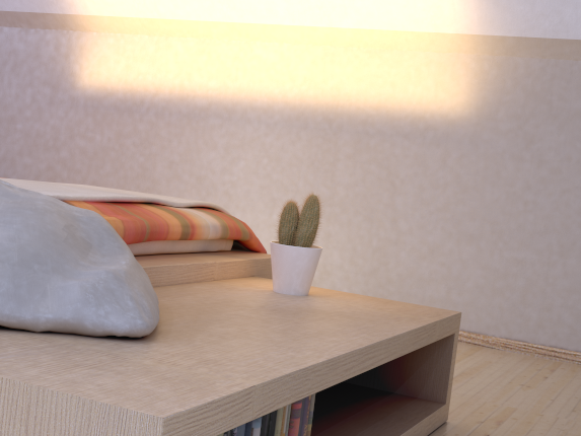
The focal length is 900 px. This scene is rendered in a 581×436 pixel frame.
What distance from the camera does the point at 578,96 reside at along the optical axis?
3.67 metres

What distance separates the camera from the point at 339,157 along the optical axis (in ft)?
13.5

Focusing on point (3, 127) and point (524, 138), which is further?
point (3, 127)

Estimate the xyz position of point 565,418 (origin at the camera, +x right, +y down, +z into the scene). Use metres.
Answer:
(0.82, 0.60, 2.67)

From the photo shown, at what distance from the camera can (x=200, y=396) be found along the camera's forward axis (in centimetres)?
122

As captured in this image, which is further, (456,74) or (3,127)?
(3,127)

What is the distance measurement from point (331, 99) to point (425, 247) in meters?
0.81

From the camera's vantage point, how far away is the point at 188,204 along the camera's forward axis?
2744 mm

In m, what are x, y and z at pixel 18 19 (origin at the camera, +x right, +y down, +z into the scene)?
(-1.45, -1.06, 4.85)

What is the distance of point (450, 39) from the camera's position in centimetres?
385

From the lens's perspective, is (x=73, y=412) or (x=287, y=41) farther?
(x=287, y=41)

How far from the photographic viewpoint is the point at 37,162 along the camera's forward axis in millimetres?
4838

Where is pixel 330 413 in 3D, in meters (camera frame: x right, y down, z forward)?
(0.10, 0.48, 2.19)

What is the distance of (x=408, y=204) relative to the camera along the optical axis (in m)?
3.97

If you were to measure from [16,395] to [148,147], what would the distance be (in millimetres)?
3419

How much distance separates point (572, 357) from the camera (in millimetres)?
3650

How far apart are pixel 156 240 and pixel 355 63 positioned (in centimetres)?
193

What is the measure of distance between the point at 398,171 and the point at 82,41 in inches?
73.6

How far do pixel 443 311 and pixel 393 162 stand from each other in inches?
65.3

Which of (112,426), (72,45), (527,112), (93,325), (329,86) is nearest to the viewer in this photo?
(112,426)

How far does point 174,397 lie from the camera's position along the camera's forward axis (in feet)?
3.93

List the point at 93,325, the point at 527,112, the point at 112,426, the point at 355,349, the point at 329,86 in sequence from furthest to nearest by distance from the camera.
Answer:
the point at 329,86 > the point at 527,112 > the point at 355,349 > the point at 93,325 > the point at 112,426

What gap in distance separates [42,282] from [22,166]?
3.50 m
